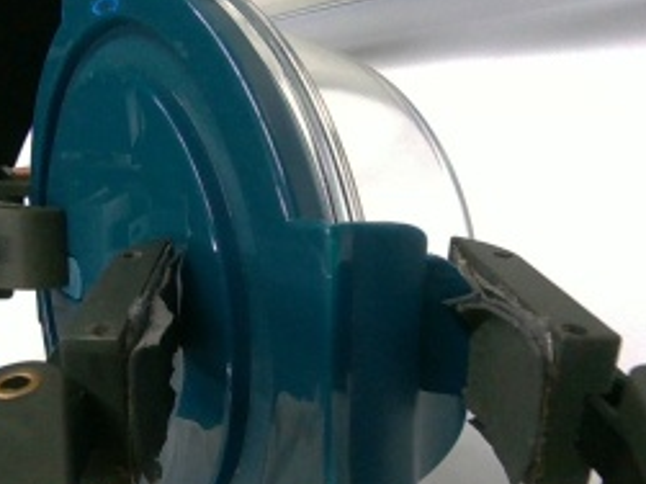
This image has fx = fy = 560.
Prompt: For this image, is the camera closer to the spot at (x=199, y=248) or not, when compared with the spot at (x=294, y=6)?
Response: Yes

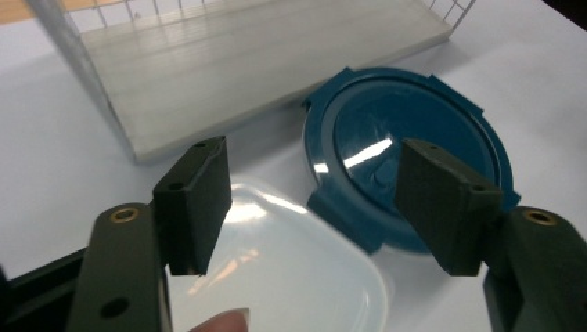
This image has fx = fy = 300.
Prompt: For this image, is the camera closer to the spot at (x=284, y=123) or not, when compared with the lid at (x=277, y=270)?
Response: No

